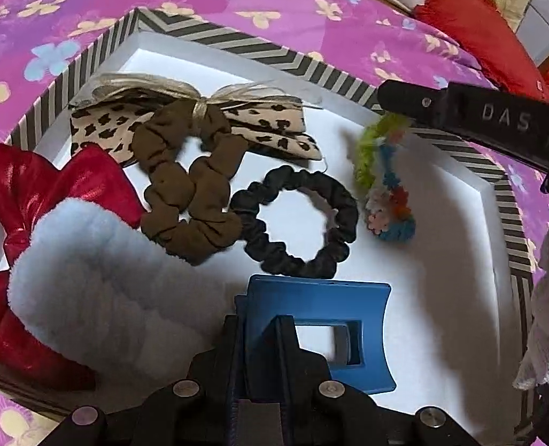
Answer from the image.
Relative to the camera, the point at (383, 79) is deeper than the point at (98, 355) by 0.211m.
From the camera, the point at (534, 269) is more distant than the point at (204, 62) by 0.057m.
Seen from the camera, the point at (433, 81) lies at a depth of 0.356m.
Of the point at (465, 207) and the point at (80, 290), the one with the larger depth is the point at (465, 207).
